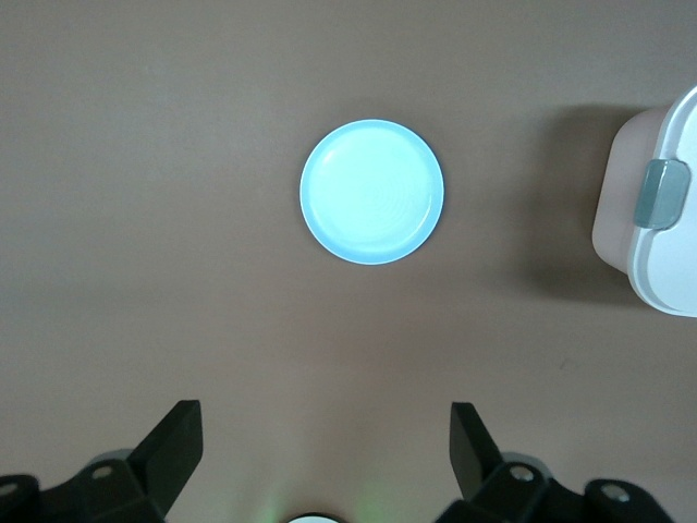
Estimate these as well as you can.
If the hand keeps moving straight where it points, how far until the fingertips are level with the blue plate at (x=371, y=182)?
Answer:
40.0 centimetres
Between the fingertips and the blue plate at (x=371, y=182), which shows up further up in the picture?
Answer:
the blue plate at (x=371, y=182)
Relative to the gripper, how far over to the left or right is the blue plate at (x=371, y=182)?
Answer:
3.6 centimetres to the right
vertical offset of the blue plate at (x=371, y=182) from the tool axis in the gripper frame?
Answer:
13.7 centimetres up
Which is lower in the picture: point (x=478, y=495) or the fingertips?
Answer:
point (x=478, y=495)
